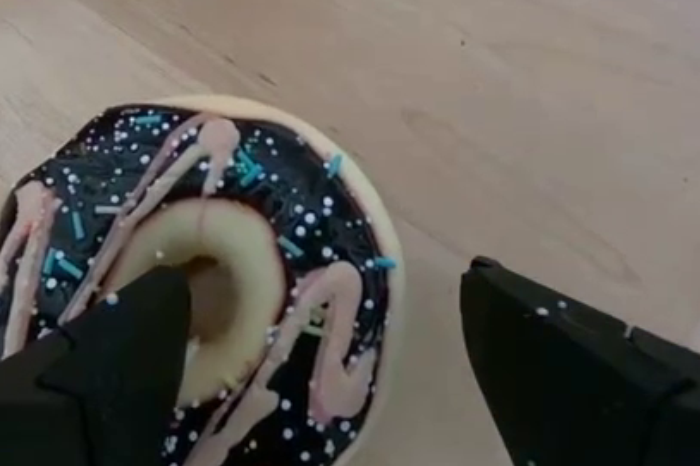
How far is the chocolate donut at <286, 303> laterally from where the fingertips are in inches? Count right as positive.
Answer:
-0.3
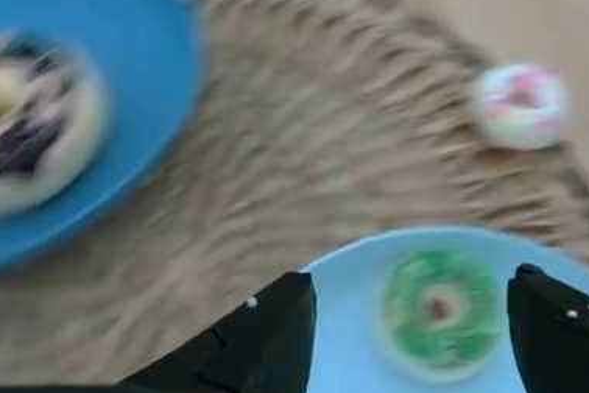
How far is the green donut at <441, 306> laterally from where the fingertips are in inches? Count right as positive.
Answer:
+0.7
